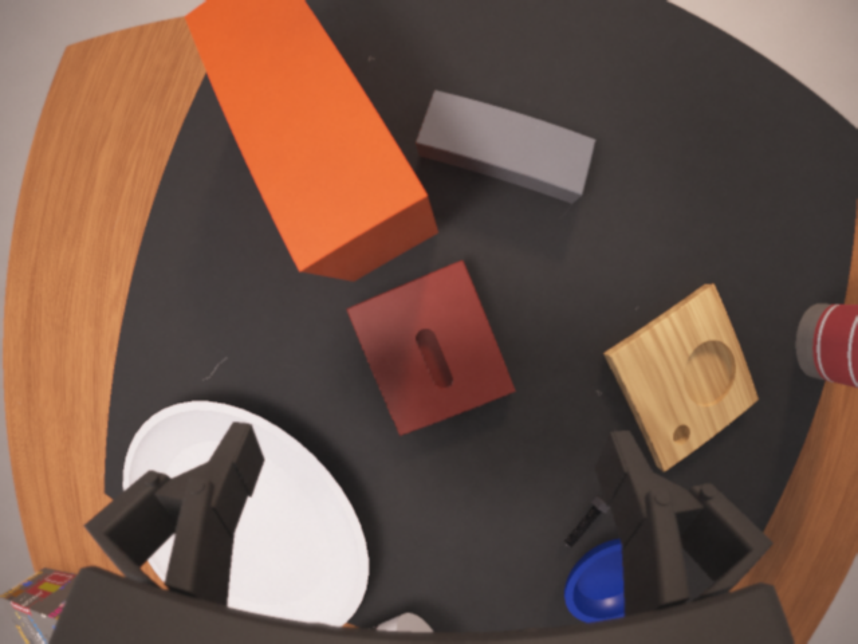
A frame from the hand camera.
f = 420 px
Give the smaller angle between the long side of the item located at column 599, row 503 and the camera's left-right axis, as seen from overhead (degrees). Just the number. 57
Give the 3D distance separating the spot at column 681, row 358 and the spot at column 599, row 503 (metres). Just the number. 0.080
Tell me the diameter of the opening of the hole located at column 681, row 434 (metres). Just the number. 0.010
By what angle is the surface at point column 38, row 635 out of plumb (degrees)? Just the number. 90
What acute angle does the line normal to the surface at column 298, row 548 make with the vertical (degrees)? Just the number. 0
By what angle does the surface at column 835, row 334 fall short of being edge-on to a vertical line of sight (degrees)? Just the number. 0
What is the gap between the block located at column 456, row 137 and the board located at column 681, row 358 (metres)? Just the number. 0.068
